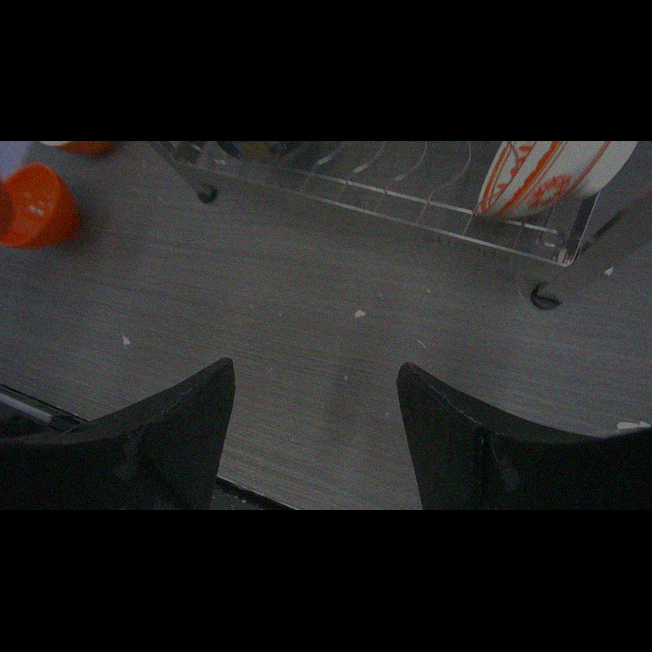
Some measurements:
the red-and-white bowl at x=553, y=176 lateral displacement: 13.9 centimeters to the right
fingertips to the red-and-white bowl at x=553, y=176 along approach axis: 11.0 centimeters
